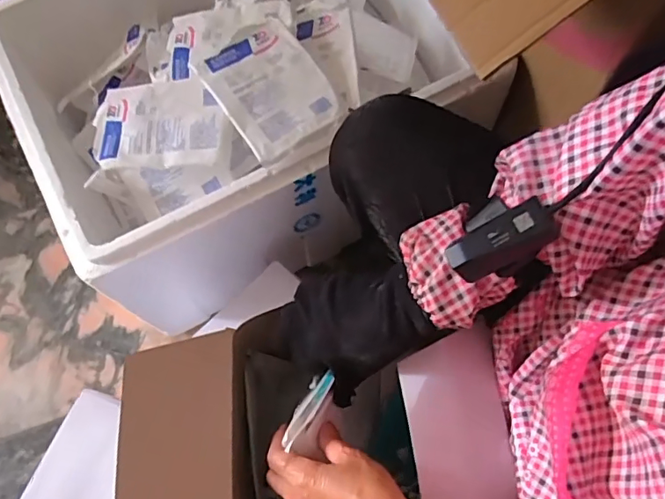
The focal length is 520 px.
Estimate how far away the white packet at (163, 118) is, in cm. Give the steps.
Edges: (95, 133), (232, 126)
Real size ≈ 17.1 cm
Apparent size = √((232 − 95)² + (133 − 126)²) = 137 px
Distance = focal length × real size / apparent size = 520 × 17.1 / 137 = 64.9 cm
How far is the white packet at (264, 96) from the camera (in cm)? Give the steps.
Edges: (214, 13), (308, 140)
Real size ≈ 19.5 cm
Apparent size = √((308 − 214)² + (140 − 13)²) = 158 px
Distance = focal length × real size / apparent size = 520 × 19.5 / 158 = 64.2 cm
